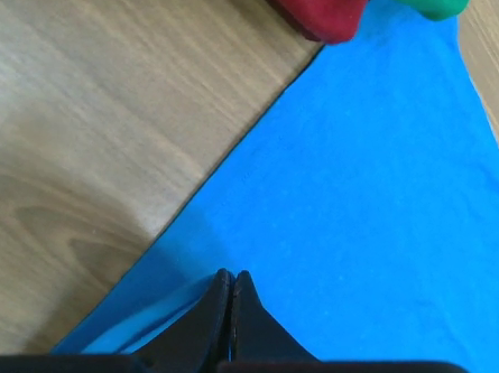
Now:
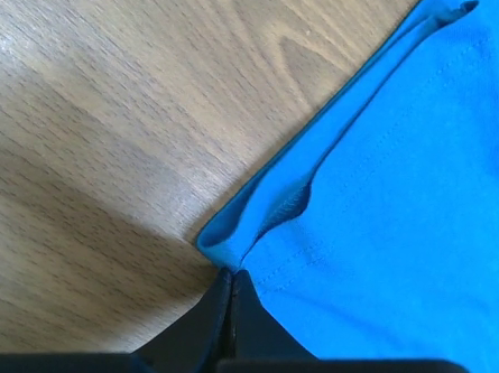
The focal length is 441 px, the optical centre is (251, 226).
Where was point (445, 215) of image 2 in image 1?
hidden
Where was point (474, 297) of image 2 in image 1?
out of view
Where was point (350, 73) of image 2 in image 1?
[138, 253]
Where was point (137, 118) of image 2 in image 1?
out of view
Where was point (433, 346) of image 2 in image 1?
out of view
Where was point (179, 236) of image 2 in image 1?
out of view
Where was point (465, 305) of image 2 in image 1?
out of view
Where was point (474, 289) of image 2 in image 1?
out of view
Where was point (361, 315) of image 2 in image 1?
out of view
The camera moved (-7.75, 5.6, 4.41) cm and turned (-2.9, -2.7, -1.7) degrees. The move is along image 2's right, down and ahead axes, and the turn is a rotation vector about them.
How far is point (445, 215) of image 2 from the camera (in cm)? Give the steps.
Same point in image 1: hidden, so can't triangulate
Estimated depth: about 19.4 cm
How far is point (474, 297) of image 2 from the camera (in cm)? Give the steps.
Same point in image 1: out of view, so can't triangulate
Estimated depth: about 21.6 cm
